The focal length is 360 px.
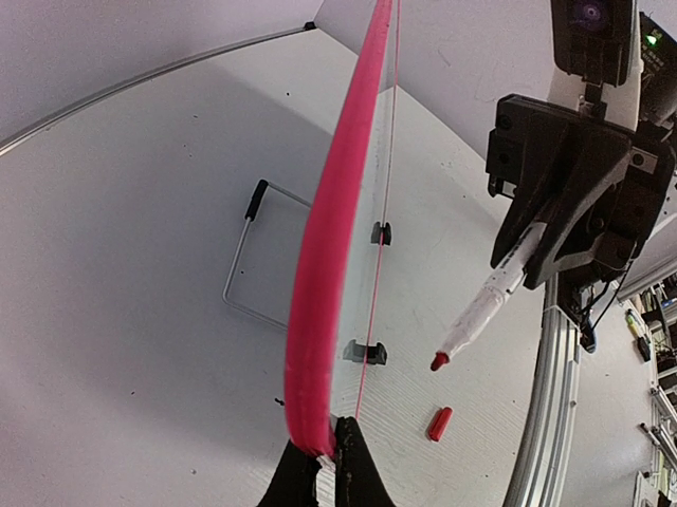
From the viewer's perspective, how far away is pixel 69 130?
13.07 inches

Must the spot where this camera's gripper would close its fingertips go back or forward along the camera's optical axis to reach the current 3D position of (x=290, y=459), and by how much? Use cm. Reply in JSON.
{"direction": "back", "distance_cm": 2.4}

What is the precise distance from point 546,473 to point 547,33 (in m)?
0.75

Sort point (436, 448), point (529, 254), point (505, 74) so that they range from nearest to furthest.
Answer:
1. point (529, 254)
2. point (436, 448)
3. point (505, 74)

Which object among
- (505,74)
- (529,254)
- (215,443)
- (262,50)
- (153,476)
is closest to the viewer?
(529,254)

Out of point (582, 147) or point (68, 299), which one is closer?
point (582, 147)

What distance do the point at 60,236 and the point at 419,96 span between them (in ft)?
2.41

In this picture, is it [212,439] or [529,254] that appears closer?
[529,254]

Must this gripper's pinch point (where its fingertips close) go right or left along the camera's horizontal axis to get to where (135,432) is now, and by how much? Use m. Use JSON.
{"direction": "left", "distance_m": 0.153}

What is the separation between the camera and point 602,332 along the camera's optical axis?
0.62m

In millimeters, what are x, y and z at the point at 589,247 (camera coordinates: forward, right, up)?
(143, 126, 0)

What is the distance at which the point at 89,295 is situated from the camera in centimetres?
26.6

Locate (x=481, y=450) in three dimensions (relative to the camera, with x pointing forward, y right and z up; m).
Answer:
(0.355, 0.181, -0.241)

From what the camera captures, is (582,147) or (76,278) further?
(76,278)

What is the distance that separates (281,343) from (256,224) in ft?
0.44

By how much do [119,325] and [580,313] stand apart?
73.9 cm

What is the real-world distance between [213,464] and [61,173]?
1.057 ft

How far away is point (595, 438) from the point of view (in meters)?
0.44

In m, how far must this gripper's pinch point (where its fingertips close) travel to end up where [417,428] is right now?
0.30

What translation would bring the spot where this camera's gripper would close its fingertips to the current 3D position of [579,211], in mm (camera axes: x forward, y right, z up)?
(23, 97, 66)

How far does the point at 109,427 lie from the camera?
222 mm

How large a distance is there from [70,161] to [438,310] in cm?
47.1

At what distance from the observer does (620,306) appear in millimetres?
738

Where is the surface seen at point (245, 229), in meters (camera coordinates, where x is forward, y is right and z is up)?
(0.374, -0.088, 0.019)

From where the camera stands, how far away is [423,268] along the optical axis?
46.2cm

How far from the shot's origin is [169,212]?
344mm

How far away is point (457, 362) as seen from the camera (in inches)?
16.04
